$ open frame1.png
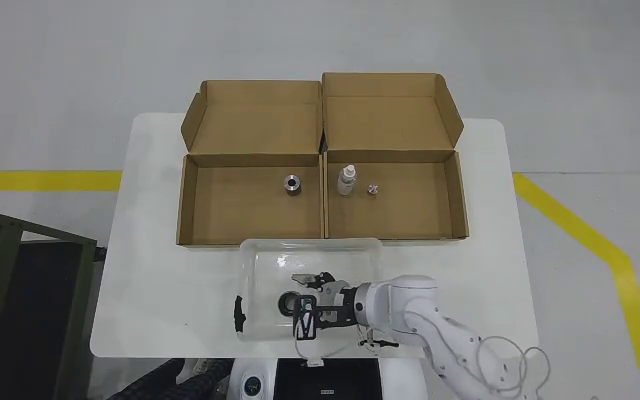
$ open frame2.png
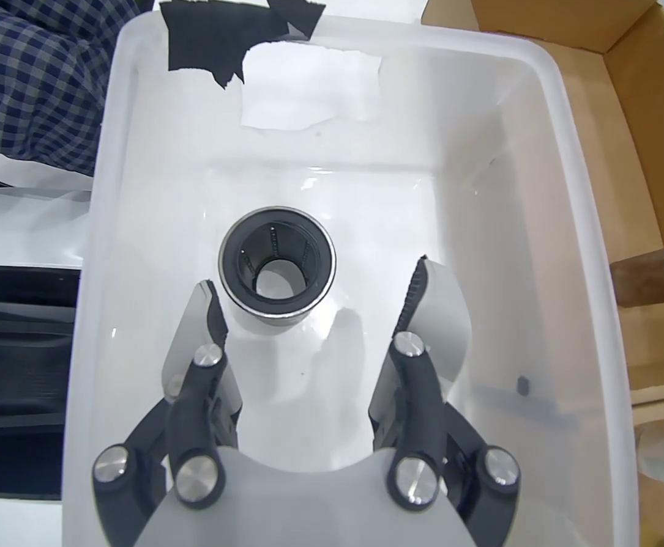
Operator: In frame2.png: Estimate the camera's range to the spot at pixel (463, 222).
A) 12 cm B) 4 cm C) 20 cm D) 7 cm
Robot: C) 20 cm
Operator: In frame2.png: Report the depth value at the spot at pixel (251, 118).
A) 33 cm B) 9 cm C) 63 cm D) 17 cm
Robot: D) 17 cm
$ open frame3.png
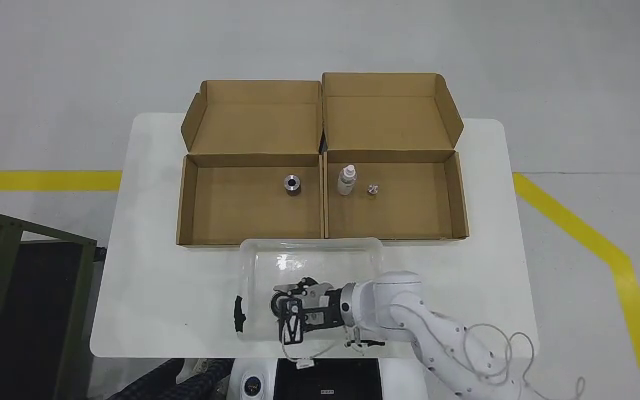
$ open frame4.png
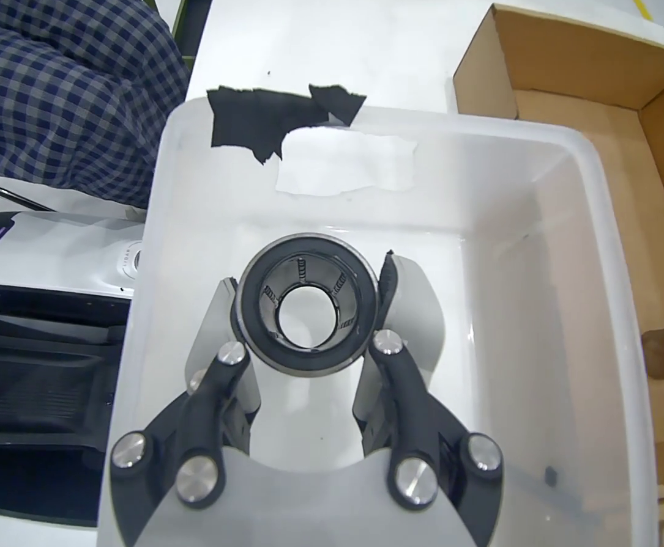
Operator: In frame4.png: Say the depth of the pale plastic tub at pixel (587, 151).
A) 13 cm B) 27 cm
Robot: A) 13 cm
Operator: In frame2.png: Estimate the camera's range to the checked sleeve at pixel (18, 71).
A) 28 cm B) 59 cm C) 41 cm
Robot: A) 28 cm
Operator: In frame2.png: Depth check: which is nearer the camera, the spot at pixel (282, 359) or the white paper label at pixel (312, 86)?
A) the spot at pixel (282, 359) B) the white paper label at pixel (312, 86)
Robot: B) the white paper label at pixel (312, 86)
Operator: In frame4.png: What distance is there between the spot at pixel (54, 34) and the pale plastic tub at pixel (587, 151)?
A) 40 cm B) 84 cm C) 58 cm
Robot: C) 58 cm
